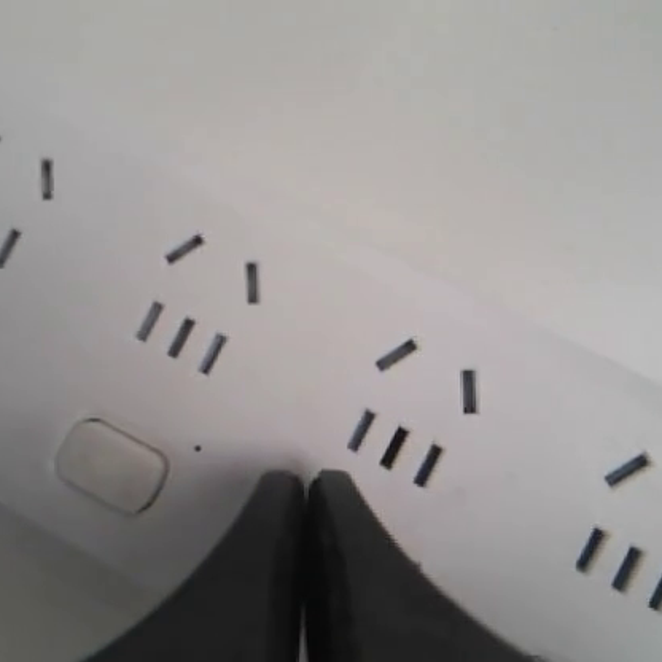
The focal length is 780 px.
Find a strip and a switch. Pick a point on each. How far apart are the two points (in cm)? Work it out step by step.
Strip: pixel (312, 341), depth ≈ 13.6 cm
Switch: pixel (109, 467), depth ≈ 13.7 cm
Offset across the image ≈ 4.2 cm
Depth offset = 13.7 - 13.6 = 0.1 cm
Total distance = √(offset across the image² + depth offset²) = √(4.2² + 0.1²) = 4.2 cm
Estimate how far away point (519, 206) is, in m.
0.140
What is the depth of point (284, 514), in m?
0.099
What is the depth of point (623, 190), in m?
0.138
